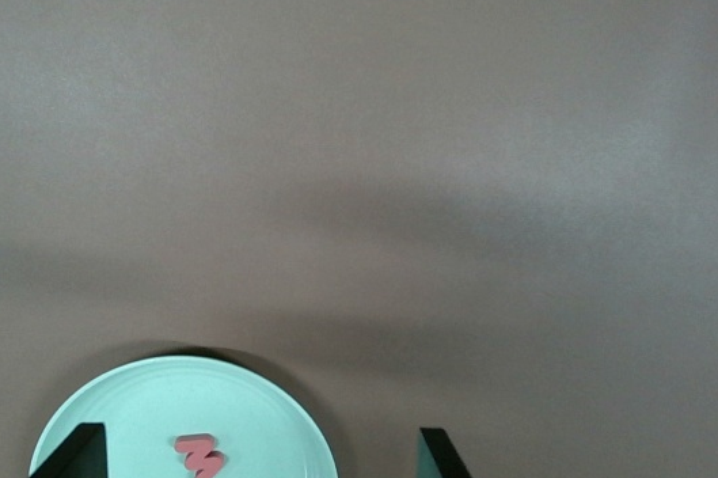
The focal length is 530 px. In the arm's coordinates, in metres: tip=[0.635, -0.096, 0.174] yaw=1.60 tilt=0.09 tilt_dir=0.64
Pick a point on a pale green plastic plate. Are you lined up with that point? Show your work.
Pale green plastic plate: pixel (154, 401)
Going straight down, the gripper lands at: (266, 306)
Error right in the image ≈ -0.076 m
Error up in the image ≈ -0.061 m
Image right, in the arm's axes = (cos(yaw), sin(yaw)) = (cos(1.60), sin(1.60)) = (-0.029, 1.000)
Image up, in the arm's axes = (-sin(yaw), cos(yaw)) = (-1.000, -0.029)
Move = error right × image right + error up × image up = -0.076 × (-0.029, 1.000) + (-0.061) × (-1.000, -0.029) = (0.063, -0.074) m
New position = tip + move = (0.635, -0.096) + (0.063, -0.074) = (0.698, -0.170) m
Distance to move = √(0.063² + (-0.074)²) = 0.097 m
Lined up (within 0.02 m)? 0.097 ≥ 0.02, so no
